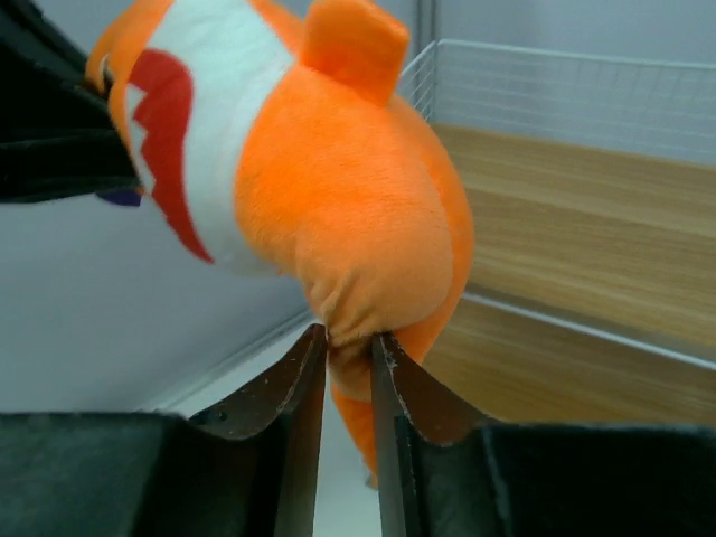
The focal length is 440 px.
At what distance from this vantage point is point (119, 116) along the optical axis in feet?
0.495

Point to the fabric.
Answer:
[349,341]

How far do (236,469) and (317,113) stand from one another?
0.340 ft

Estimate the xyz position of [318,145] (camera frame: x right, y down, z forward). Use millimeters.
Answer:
(-11, -35, 123)

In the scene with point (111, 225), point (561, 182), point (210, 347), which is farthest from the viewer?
point (210, 347)

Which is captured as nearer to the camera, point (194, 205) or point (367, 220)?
point (367, 220)

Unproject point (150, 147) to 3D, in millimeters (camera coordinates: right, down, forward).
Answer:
(-68, -41, 142)

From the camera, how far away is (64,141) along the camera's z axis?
175 mm

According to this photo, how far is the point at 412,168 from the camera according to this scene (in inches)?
4.94

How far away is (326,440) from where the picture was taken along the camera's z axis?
2.054 feet

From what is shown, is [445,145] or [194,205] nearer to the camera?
[194,205]

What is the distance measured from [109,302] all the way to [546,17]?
0.676 metres

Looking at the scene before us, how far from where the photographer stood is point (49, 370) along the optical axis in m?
0.592

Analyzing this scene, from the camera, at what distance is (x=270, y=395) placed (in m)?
0.086

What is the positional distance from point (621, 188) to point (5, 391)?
732 mm

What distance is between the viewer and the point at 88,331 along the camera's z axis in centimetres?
59.9

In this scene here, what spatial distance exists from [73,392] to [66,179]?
0.574m

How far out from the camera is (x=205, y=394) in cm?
70.4
